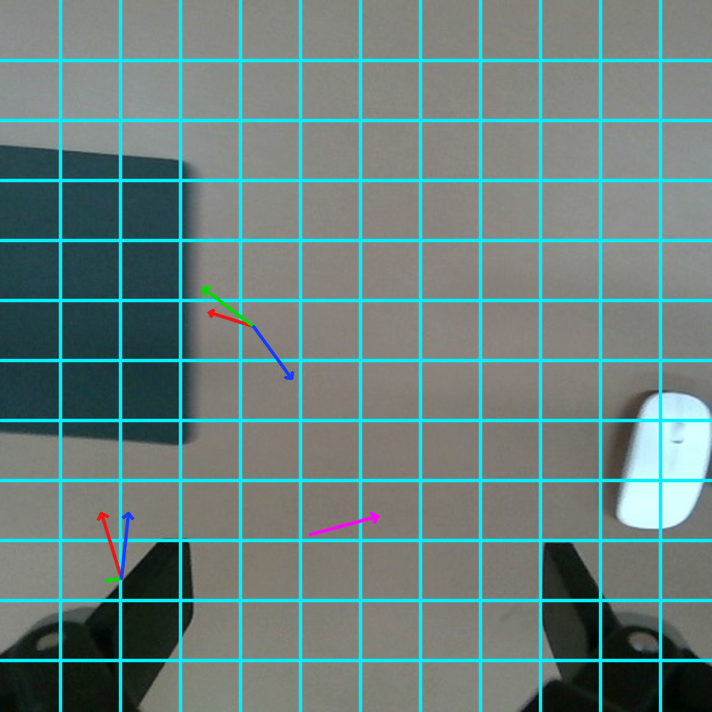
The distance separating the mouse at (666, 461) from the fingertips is 350 mm.
